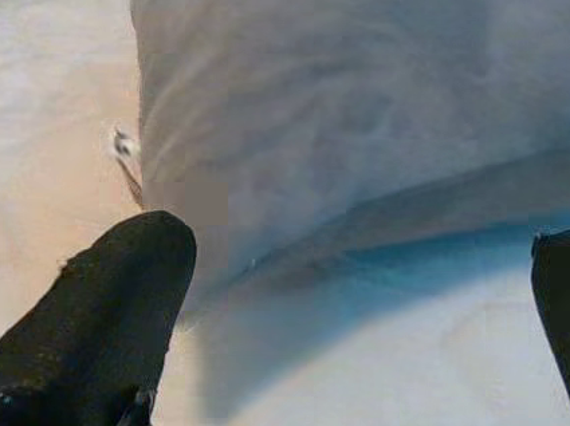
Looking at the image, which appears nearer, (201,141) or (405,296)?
(201,141)

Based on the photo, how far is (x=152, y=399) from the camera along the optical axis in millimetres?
86

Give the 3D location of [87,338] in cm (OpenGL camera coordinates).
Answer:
(-2.3, -1.5, -6.6)

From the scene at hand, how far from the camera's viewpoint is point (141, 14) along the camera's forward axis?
0.286m

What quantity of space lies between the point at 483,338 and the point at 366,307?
63mm

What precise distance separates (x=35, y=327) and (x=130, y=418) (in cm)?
1.9

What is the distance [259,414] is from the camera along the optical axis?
0.265 meters

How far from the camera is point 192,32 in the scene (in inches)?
8.81

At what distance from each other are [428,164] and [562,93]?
0.062 m

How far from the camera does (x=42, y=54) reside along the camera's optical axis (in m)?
0.519

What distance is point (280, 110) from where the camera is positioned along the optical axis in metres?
0.195

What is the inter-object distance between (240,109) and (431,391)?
6.61 inches

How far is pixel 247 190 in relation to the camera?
0.193 m

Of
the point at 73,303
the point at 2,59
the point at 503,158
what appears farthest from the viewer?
the point at 2,59

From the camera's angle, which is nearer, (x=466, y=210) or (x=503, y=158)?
(x=503, y=158)

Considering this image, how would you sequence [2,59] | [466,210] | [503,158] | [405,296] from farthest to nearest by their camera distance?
[2,59] > [405,296] > [466,210] > [503,158]

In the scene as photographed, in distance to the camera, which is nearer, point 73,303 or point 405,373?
point 73,303

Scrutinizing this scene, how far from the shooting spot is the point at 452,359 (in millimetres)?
277

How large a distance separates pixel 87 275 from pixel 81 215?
0.317m

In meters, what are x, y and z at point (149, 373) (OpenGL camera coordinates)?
(-0.020, -0.024, -0.083)

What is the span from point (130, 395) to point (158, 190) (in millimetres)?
137

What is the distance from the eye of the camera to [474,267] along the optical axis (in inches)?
12.27

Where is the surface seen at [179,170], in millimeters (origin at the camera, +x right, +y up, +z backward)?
(-38, 15, -201)
